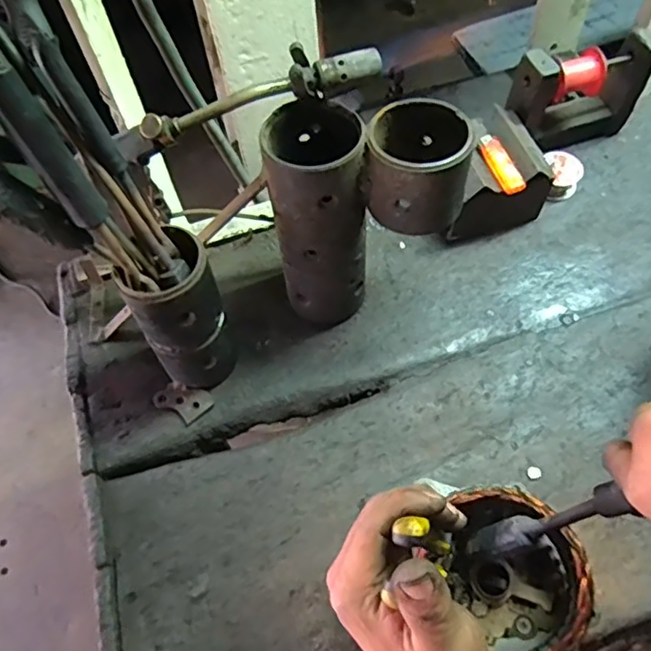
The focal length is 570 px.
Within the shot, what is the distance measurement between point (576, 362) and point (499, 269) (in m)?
0.139

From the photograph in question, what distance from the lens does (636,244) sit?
0.690 metres

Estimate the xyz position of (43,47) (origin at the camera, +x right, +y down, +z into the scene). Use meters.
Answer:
(-0.187, -0.184, 0.380)

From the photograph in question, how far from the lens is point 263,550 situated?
54.2 centimetres

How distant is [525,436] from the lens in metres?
0.582

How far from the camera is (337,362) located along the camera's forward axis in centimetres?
62.6

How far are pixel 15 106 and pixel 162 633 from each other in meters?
0.436

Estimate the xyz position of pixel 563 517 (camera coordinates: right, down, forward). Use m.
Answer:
(0.158, 0.128, 0.383)

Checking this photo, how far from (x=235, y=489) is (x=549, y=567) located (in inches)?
11.53

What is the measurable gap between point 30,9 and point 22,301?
64.17 inches

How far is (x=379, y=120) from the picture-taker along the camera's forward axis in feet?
1.609

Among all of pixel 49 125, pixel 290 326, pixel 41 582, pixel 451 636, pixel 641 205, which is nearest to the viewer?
pixel 451 636

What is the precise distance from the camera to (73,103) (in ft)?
1.333

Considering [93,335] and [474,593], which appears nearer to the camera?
[474,593]

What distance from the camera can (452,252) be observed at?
69.5 cm

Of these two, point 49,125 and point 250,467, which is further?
point 250,467

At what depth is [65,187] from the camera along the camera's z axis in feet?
1.330

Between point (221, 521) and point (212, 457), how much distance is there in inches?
2.61

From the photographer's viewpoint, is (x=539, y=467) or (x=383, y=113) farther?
(x=539, y=467)

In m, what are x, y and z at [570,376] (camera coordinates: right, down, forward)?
(0.258, 0.053, 0.605)

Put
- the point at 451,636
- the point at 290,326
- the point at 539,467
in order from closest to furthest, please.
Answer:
the point at 451,636 < the point at 539,467 < the point at 290,326

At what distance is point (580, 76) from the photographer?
2.219 ft

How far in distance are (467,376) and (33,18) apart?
49.0 centimetres
